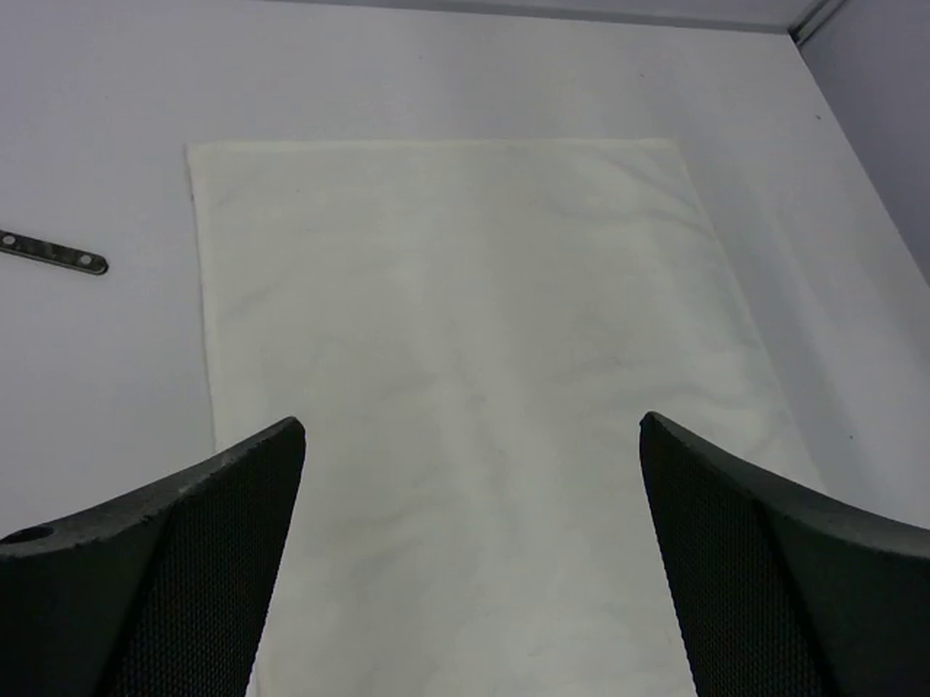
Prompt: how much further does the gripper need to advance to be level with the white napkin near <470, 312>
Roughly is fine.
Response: approx. 9 in

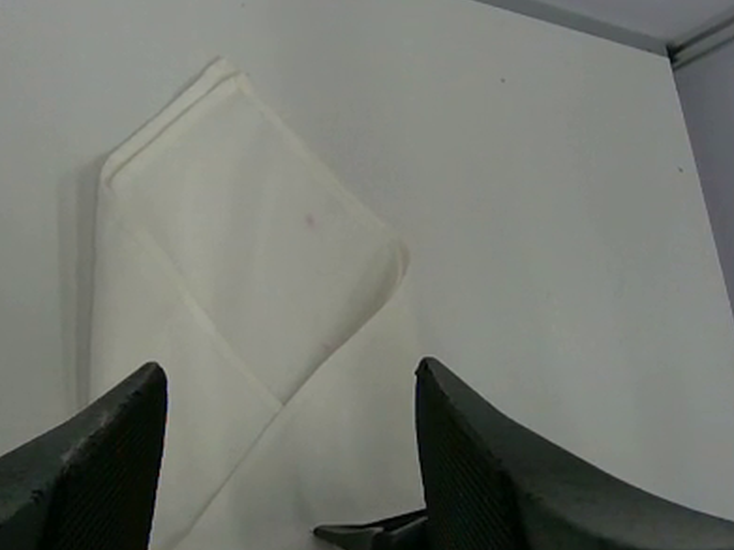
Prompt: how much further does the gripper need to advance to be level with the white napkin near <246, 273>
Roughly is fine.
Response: approx. 9 in

